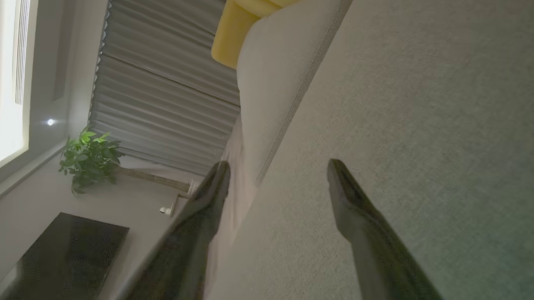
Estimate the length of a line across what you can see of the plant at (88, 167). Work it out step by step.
True span ≈ 76.9 cm
Endpoints: (82, 193), (97, 135)
Span in the image = √((97 - 82)² + (193 - 135)²) = 60 px
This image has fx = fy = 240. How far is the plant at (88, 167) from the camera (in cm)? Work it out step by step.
Depth = focal length · true span / span in the image = 240 · 76.9 / 60 = 307.6 cm
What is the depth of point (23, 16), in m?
2.245
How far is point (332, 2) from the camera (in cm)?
52.3
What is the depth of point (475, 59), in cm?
13.9
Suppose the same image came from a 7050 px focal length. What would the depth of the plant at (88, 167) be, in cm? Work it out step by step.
Depth = focal length · true span / span in the image = 7050 · 76.9 / 60 = 9035.8 cm
